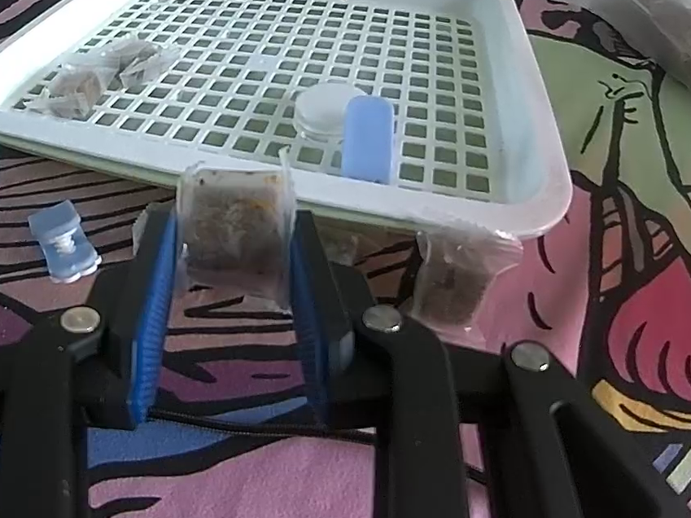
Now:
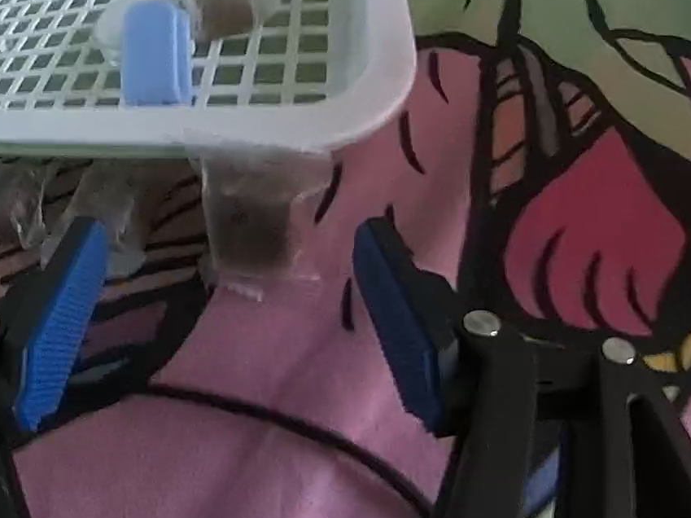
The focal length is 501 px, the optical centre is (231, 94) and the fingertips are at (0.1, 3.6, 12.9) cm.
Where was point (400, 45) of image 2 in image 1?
[560, 171]
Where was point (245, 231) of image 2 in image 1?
[449, 294]
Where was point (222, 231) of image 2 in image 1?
[428, 292]
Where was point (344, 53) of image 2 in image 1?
[502, 172]
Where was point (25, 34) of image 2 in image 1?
[201, 91]
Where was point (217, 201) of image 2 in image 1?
[435, 267]
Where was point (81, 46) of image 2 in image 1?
[268, 118]
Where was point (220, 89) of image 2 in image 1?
[407, 182]
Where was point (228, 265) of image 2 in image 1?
[425, 321]
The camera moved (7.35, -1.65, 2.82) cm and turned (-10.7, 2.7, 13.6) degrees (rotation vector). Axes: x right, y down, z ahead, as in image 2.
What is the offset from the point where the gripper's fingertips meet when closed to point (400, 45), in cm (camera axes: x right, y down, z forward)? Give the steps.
In image 1: (560, 171)
Lens distortion: too large to triangulate
Depth by eye ≈ 14.6 cm
Right of the camera ≈ 5.1 cm
Down from the camera ≈ -1.5 cm
Offset = (right, down, depth) − fingertips = (5.1, -1.5, 14.6) − (0.1, 3.6, 12.9) = (5.0, -5.1, 1.7) cm
If I closed now, would that point be between the fingertips? no
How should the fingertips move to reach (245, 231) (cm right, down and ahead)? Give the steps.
In image 1: (449, 294)
Lens distortion: too large to triangulate
Depth by eye ≈ 13.3 cm
Right of the camera = (x − centre x) × depth ÷ focal length = (245 − 231) × 13.3 ÷ 501 = 0.4 cm
Down from the camera = (y − centre y) × depth ÷ focal length = (231 − 94) × 13.3 ÷ 501 = 3.6 cm
Offset = (right, down, depth) − fingertips = (0.4, 3.6, 13.3) − (0.1, 3.6, 12.9) = (0.3, 0.0, 0.4) cm
If I closed now, would that point be between the fingertips? yes
